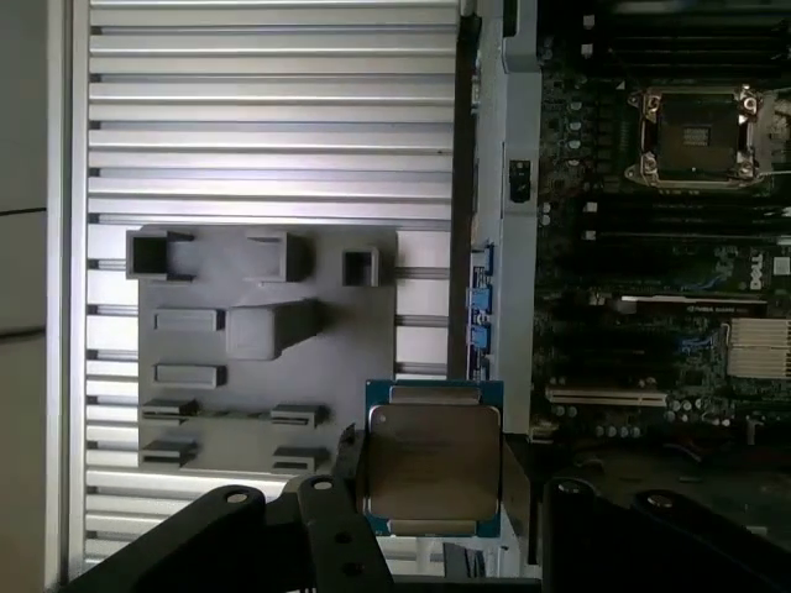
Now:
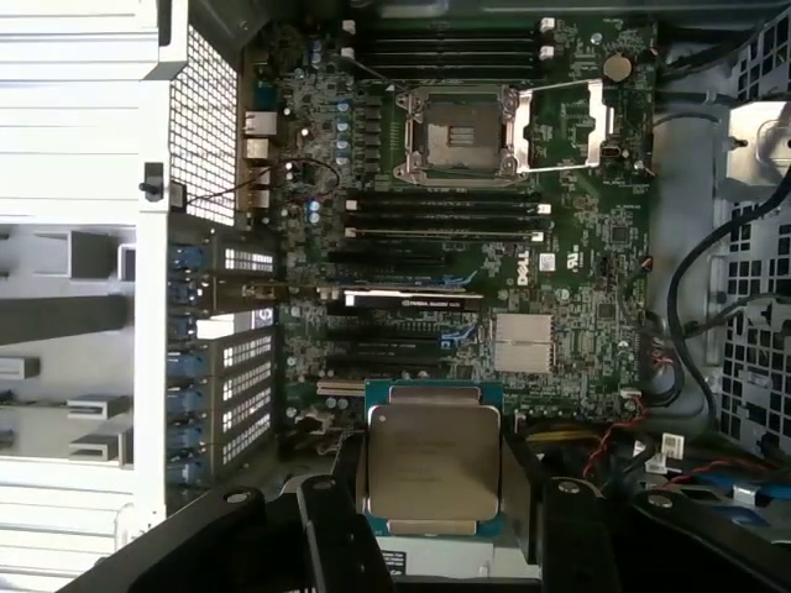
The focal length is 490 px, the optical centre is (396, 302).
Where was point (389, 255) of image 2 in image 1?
[620, 258]
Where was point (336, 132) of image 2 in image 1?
[563, 132]
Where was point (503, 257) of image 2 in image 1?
[736, 261]
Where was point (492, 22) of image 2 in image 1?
[730, 19]
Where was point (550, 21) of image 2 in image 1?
out of view
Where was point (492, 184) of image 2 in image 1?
[726, 187]
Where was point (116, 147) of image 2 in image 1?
[313, 144]
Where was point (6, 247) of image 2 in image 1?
[192, 249]
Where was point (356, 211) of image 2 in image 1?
[595, 214]
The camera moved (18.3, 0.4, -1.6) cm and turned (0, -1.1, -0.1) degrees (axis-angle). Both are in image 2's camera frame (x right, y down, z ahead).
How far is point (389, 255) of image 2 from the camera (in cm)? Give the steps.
In image 1: (620, 258)
Lens distortion: small
With the camera's turn undone = (620, 258) rotated by (0, 1.1, 0.1) degrees = (632, 258)
Shift in x = 632 - 389 = 243 px
Pixels from centre = 632 - 396 = 236 px
Depth = (focal length * move right - pixels from centre * move ahead) / shift = (490 * 18.3 - 236 * (-1.6)) / 243 = (8967 - (-377.6)) / 243 = 9344.6 / 243 = 38.5 cm
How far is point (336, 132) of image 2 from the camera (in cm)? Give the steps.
In image 1: (563, 132)
Lens distortion: small
With the camera's turn undone = (563, 132) rotated by (0, 1.1, 0.1) degrees = (574, 131)
Shift in x = 574 - 336 = 238 px
Pixels from centre = 574 - 396 = 178 px
Depth = (focal length * move right - pixels from centre * move ahead) / shift = (490 * 18.3 - 178 * (-1.6)) / 238 = (8967 - (-284.8)) / 238 = 9251.8 / 238 = 38.9 cm
